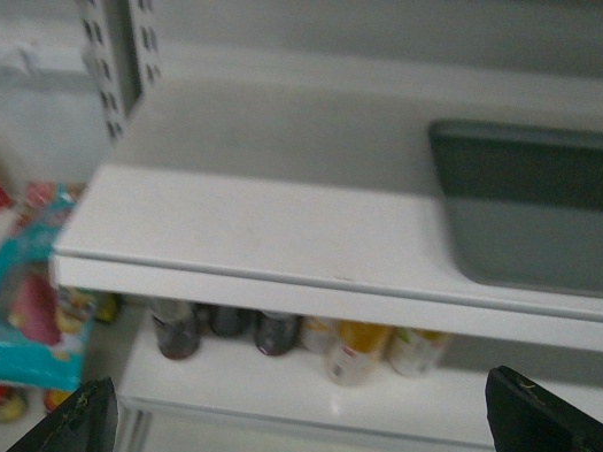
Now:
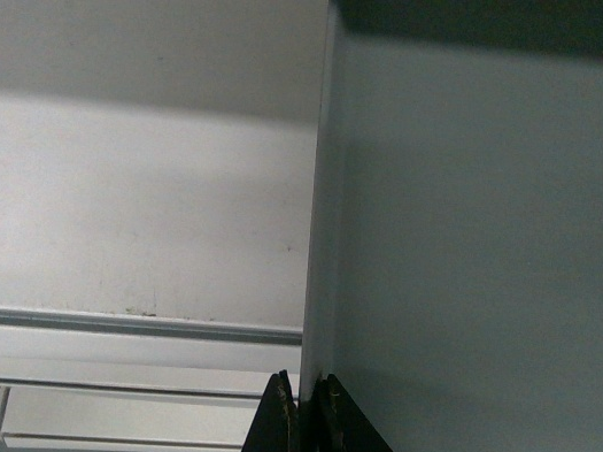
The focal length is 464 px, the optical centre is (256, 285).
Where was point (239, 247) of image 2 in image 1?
[394, 251]
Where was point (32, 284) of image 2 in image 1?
[282, 263]
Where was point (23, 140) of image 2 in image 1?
[268, 198]
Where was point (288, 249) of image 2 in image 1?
[422, 253]
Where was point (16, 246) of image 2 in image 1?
[271, 246]
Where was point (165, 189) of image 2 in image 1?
[349, 222]
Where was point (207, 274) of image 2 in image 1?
[377, 263]
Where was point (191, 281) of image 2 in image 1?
[369, 266]
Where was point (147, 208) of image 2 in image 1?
[340, 231]
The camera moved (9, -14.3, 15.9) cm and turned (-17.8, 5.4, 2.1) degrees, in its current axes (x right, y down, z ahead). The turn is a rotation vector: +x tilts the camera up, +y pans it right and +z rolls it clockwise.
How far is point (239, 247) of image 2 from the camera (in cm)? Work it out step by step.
In image 1: (394, 251)
Lens distortion: small
Without the rotation = (394, 251) rotated by (17.8, -5.4, -2.1) degrees = (352, 96)
Parallax in y = 96 − 247 = -151 px
Pixels from centre = 96 − 285 = -189 px
Depth = (focal length × move down − pixels from centre × move ahead) ÷ parallax = (464 × (-14.3) − (-189) × 15.9) ÷ (-151) = (-6635.2 − (-3005.1)) ÷ (-151) = -3630.1 ÷ (-151) = 24.0 cm
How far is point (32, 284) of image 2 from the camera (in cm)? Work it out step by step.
In image 1: (282, 263)
Lens distortion: small
Without the rotation = (282, 263) rotated by (17.8, -5.4, -2.1) degrees = (234, 111)
Parallax in x = 234 − 32 = 202 px
Pixels from centre = 234 − 256 = -22 px
Depth = (focal length × move right − pixels from centre × move ahead) ÷ parallax = (464 × 9 − (-22) × 15.9) ÷ 202 = (4176 − (-349.8)) ÷ 202 = 4525.8 ÷ 202 = 22.4 cm
